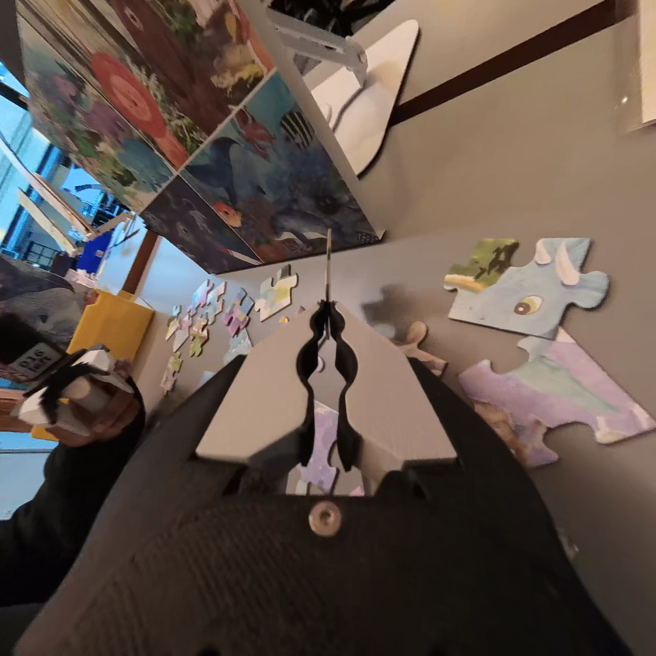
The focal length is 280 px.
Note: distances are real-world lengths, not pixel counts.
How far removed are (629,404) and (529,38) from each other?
8.49 inches

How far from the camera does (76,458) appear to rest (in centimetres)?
37.0

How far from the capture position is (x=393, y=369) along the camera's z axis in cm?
8.9

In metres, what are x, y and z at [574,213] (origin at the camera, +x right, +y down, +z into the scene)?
(0.112, -0.052, 0.124)

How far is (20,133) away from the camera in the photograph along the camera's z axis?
4709 millimetres

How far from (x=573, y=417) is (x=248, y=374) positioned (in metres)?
0.12

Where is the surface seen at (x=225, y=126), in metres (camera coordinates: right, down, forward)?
(-0.065, -0.127, 0.174)

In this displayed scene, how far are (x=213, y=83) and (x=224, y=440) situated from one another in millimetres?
188

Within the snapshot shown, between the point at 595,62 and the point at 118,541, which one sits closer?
the point at 118,541

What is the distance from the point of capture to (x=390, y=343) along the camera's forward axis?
0.10 metres

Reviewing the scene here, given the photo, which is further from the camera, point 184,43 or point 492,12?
point 492,12

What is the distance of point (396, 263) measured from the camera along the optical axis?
18.4cm

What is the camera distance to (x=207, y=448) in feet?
0.21

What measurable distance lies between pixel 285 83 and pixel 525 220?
0.447ft

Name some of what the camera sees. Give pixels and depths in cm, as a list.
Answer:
- yellow bin (106,330): 51.1 cm

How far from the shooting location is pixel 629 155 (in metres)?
0.12

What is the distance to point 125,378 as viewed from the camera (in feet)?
1.19

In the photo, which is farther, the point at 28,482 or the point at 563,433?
the point at 28,482
